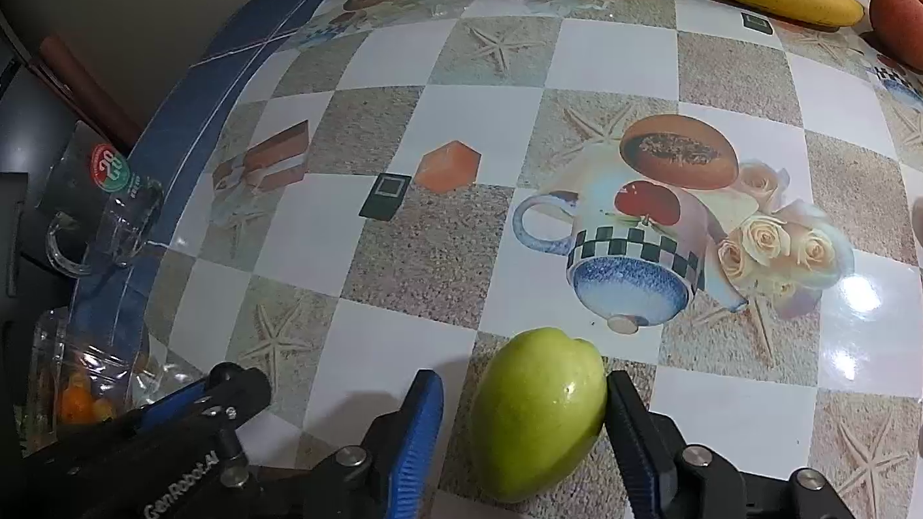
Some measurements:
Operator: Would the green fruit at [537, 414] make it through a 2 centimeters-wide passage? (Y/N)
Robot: N
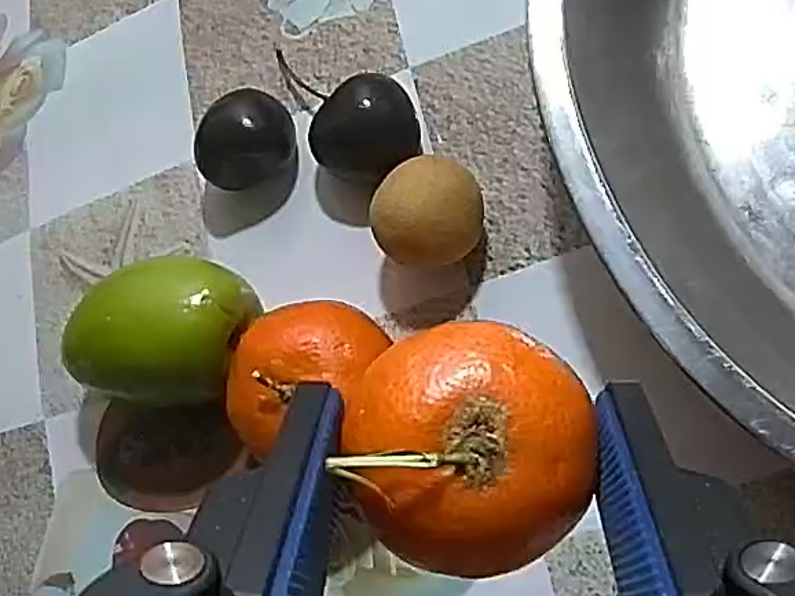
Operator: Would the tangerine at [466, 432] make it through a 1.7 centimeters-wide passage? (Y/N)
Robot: N
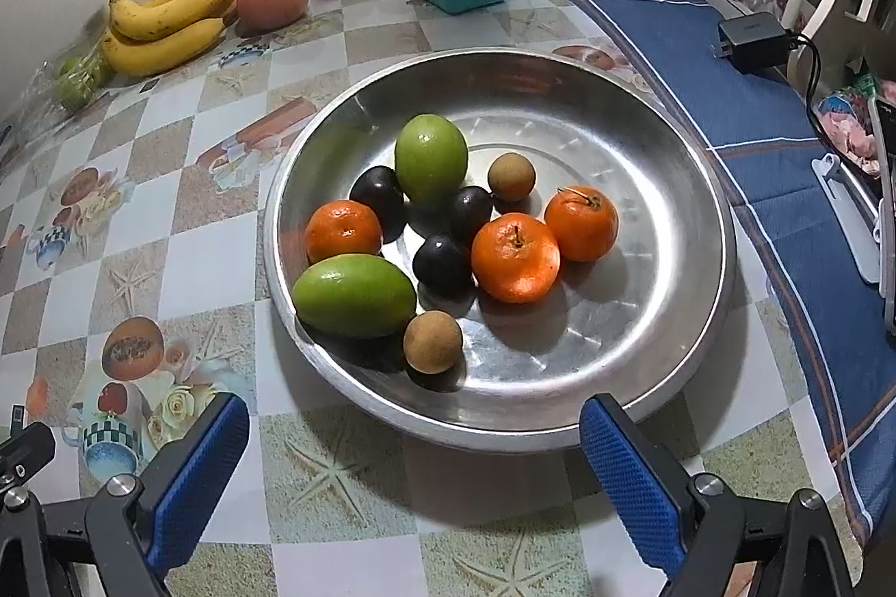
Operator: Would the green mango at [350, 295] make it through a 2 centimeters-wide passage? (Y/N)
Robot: N
